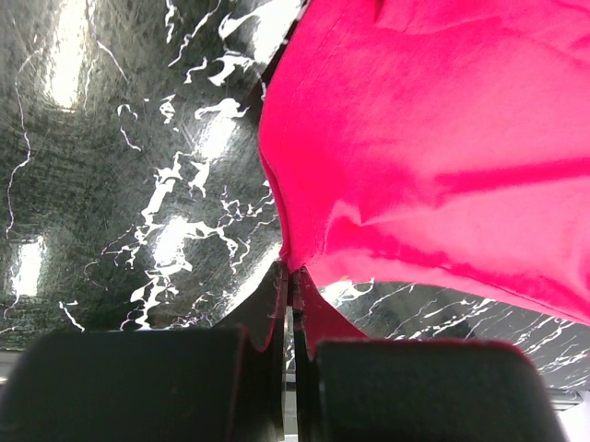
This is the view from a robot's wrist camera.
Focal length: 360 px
Given the point at column 327, row 40 and the point at column 415, row 284, return the one farther from the camera.
the point at column 415, row 284
Given the point at column 181, row 319 and the cloth at column 415, row 138, return the one farther from the camera.
the point at column 181, row 319
Given the point at column 325, row 147 and the point at column 483, row 302, return the one farther from the camera.
the point at column 483, row 302
What depth does the camera see the point at column 475, row 40 at in metres? Round it.
0.16m
Depth estimate for the point at column 358, row 91, please. Answer in metres. Round it.
0.17m
How long would a straight line from the point at column 483, row 302 to the cloth at column 415, row 138 be in metres? Round it.
0.23m
Estimate, in the real 3D scene, the distance from the point at column 327, row 40 to the point at column 475, row 40. Answer in metres. Round it.
0.07m
